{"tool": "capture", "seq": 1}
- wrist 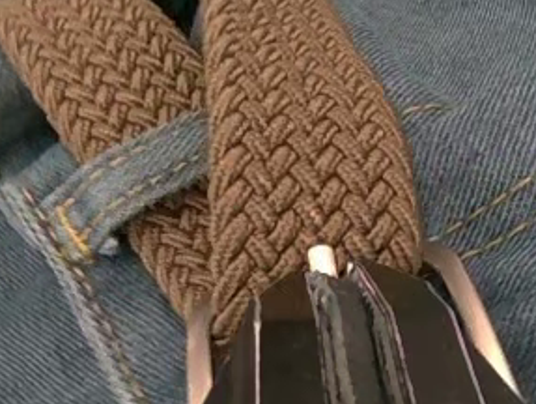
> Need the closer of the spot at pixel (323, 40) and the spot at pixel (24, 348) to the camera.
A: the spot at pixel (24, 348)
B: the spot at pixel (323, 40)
B
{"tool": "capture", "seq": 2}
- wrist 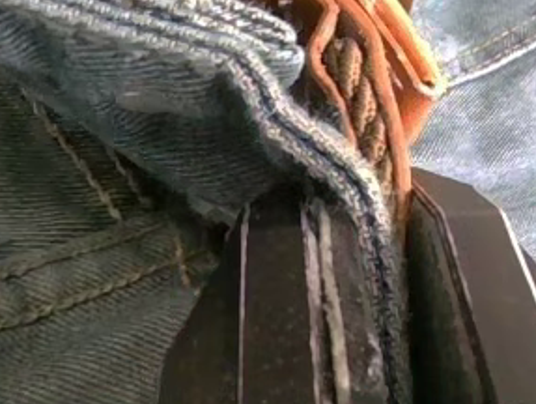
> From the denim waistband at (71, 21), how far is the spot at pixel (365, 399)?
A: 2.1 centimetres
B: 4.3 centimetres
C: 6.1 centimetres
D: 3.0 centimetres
B
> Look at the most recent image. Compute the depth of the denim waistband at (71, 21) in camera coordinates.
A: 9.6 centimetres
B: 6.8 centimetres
B
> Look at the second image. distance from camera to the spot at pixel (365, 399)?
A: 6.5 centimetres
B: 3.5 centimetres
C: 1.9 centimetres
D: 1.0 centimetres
A
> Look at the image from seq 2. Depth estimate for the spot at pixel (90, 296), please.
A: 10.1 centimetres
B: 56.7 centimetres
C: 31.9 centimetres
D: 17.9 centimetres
A
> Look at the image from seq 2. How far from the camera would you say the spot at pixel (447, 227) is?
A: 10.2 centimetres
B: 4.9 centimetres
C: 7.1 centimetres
C
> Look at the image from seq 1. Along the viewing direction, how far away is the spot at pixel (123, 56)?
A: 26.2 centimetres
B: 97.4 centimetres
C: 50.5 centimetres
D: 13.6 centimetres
D
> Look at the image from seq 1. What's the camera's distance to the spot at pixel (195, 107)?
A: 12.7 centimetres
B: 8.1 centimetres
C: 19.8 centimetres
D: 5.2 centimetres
A
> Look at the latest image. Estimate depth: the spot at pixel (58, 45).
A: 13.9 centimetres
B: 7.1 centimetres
B
